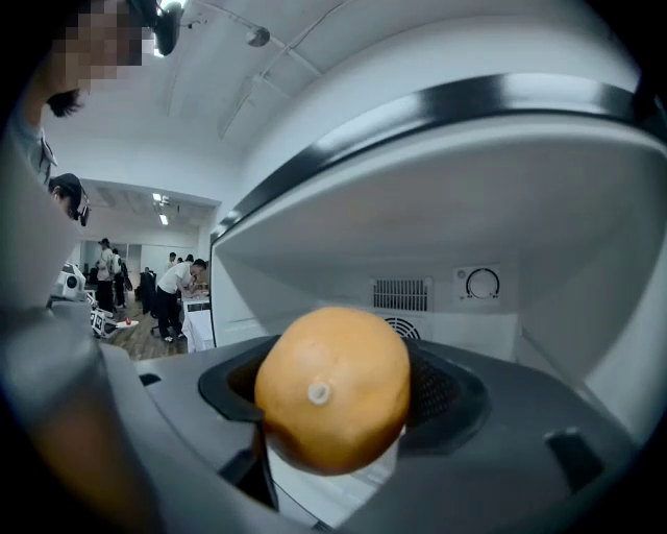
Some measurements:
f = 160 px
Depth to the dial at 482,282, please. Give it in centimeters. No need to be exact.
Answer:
17 cm.
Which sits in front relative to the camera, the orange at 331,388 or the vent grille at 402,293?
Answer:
The orange.
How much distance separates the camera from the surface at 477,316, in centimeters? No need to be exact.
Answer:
16 cm.
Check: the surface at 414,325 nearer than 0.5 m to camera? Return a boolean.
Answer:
True
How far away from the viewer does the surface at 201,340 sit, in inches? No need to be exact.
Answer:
27 in.
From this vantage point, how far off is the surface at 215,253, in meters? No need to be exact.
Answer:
0.19 m.
